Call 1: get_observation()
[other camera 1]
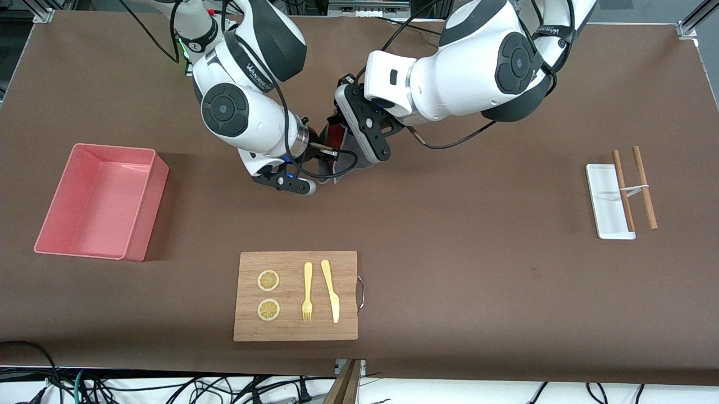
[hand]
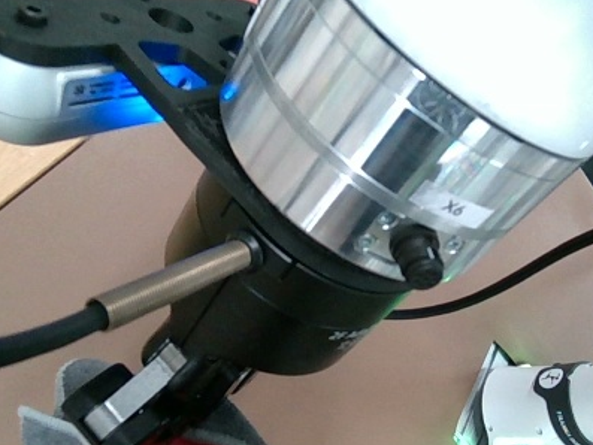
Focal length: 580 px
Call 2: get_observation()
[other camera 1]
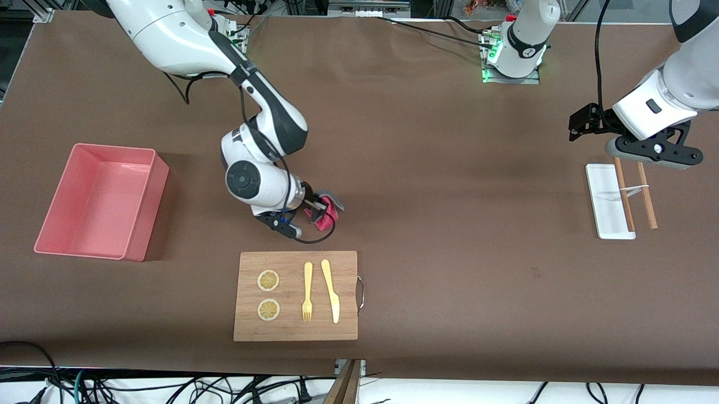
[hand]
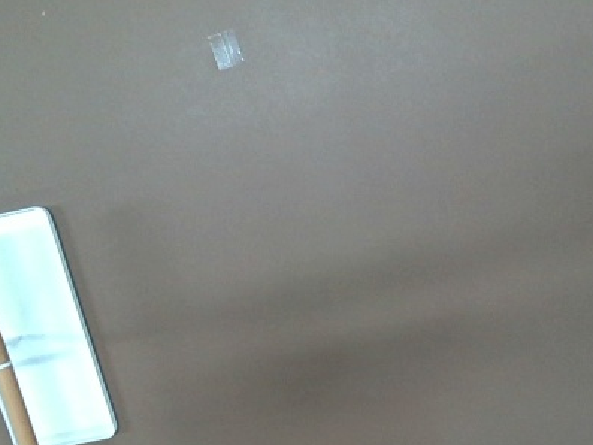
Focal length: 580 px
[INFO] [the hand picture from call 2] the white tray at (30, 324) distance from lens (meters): 0.580
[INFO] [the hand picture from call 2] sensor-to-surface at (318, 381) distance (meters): 0.575
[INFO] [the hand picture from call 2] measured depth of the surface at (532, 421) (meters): 0.567
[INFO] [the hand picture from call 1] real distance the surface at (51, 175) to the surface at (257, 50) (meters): 0.507
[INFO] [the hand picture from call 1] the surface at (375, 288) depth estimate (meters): 0.178
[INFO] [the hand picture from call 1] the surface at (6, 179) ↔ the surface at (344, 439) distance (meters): 0.476
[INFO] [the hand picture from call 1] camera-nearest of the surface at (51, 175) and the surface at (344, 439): surface at (51, 175)
